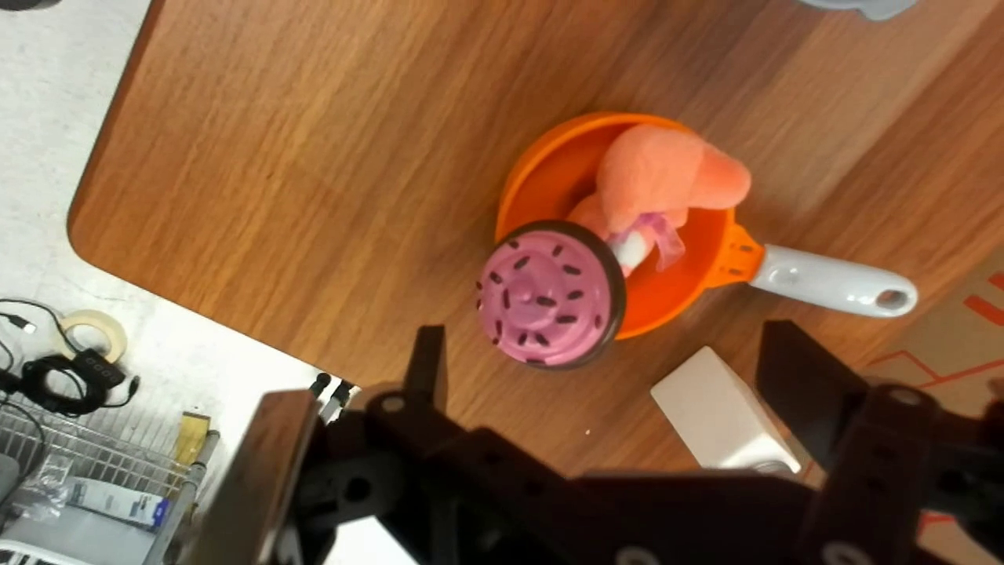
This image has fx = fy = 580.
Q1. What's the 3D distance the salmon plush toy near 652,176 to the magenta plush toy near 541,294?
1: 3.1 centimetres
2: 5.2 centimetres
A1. 2

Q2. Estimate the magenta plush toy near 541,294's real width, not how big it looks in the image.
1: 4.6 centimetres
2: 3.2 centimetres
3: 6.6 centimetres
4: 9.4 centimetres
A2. 1

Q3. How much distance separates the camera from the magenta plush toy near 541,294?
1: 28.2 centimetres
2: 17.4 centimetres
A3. 2

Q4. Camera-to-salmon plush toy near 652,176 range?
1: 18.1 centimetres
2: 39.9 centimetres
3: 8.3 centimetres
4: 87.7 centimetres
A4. 1

